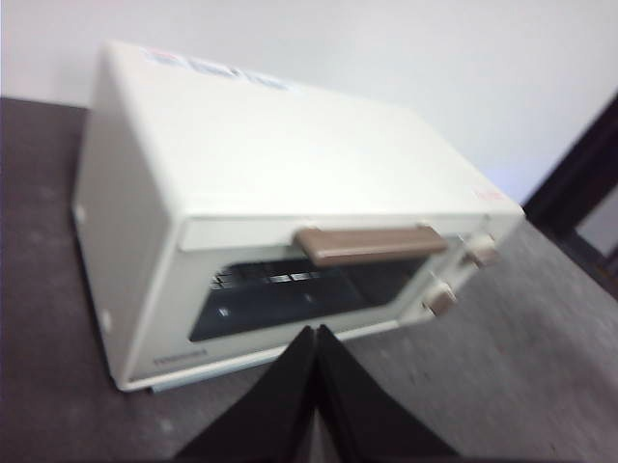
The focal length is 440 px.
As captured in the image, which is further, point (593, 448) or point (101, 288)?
point (593, 448)

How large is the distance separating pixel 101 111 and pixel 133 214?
10.8cm

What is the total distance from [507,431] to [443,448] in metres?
0.511

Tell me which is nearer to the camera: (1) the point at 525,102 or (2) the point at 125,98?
(2) the point at 125,98

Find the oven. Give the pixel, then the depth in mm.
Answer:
(270, 193), 271 mm

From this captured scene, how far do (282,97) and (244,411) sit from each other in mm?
359

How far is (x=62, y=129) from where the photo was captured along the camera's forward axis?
1.899 ft

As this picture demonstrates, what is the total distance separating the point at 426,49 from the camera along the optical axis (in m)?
0.821

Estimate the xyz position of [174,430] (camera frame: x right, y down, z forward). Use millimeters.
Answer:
(-111, 156, 345)

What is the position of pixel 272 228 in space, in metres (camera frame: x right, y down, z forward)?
(-0.027, -0.002, 0.267)

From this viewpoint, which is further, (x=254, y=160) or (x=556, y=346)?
(x=556, y=346)

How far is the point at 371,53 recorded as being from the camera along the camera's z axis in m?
0.775

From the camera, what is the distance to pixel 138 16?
58.3 cm

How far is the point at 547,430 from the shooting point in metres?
0.525

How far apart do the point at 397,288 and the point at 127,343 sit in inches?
10.04

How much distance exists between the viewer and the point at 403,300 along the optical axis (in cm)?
47.1

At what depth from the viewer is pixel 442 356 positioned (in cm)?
55.0

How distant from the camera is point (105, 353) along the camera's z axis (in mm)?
370
